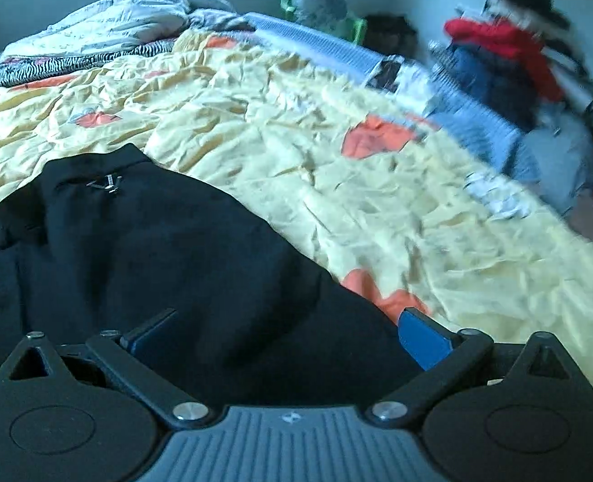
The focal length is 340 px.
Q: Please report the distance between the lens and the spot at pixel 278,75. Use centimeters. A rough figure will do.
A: 55
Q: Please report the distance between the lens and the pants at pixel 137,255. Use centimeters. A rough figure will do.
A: 20
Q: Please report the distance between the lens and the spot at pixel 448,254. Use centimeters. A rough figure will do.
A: 26
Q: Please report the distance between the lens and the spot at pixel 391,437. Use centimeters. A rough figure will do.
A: 5
